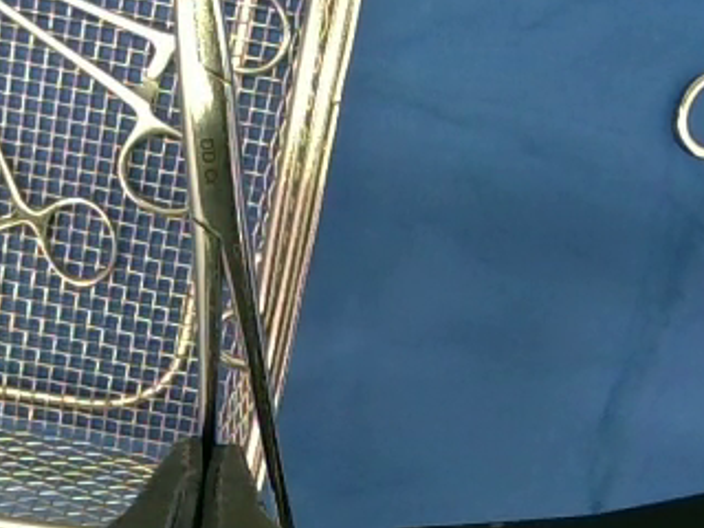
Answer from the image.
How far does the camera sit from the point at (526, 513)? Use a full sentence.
From where the picture was taken, the point at (526, 513) is about 12.6 in away.
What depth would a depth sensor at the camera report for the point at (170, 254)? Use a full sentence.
Measured from the camera, the point at (170, 254) is 11.0 in away.
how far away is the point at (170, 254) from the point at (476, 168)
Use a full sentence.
The point at (476, 168) and the point at (170, 254) sit about 4.1 in from each other.
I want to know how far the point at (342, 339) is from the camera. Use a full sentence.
The photo places the point at (342, 339) at a depth of 11.7 in.
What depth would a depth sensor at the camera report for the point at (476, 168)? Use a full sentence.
The distance from the camera to the point at (476, 168) is 11.7 in.
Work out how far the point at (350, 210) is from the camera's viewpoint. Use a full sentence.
In camera coordinates, the point at (350, 210) has a depth of 11.5 in.
